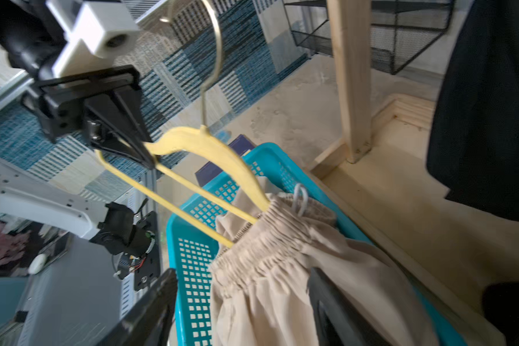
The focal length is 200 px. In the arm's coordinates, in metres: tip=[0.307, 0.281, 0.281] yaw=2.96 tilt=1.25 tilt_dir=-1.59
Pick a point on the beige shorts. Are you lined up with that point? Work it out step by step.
Beige shorts: pixel (283, 269)
Spot straight below the gripper: (327, 335)
Error right in the image ~ 0.002 m
Error up in the image ~ 0.025 m
Image right, in the arm's axes = (cos(yaw), sin(yaw)) = (cos(2.96), sin(2.96)) = (-0.984, 0.181)
Image up, in the arm's axes = (-sin(yaw), cos(yaw)) = (-0.181, -0.984)
Move = error right * image right + error up * image up = 0.002 * (-0.984, 0.181) + 0.025 * (-0.181, -0.984) = (-0.006, -0.024) m
Goal = tip + move = (0.307, 0.281) + (-0.006, -0.024) = (0.301, 0.257) m
Distance to move = sqrt((-0.006)**2 + (-0.024)**2) = 0.025 m
Lined up (within 0.02 m)? 0.025 >= 0.02, so no
